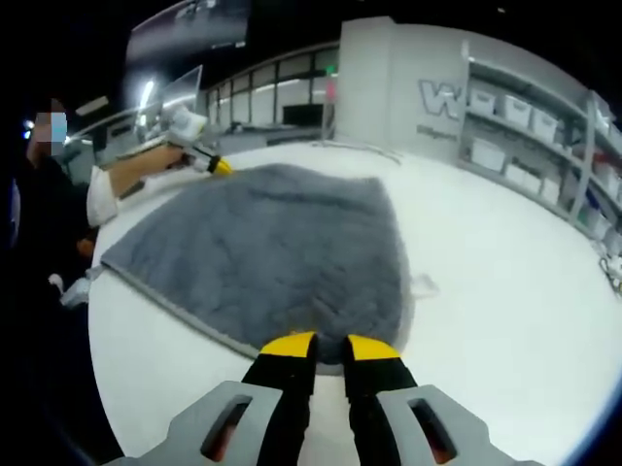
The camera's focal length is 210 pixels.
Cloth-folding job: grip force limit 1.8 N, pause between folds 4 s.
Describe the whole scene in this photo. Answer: A wide-angle view looks across a white table with a grey cloth spread on it and a two-fingered gripper at the bottom edge. A person in dark clothes is at the left, near a cardboard box and other items. Shelves with white bins stand against the back right, beside a pale wall with a large letter W.
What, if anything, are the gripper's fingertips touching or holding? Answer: The yellow fingertips are at the near edge of the grey cloth and seem to be touching it, though a firm grip can't be confirmed.
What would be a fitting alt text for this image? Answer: A gripper with yellow fingertips reaches the edge of a grey cloth on a white table in a workshop-like room.
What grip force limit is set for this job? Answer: 1.8 N
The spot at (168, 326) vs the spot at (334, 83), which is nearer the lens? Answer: The nearer one is the spot at (168, 326).
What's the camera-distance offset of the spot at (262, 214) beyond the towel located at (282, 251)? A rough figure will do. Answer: by 4 centimetres
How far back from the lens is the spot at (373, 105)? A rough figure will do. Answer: It's 238 centimetres away.
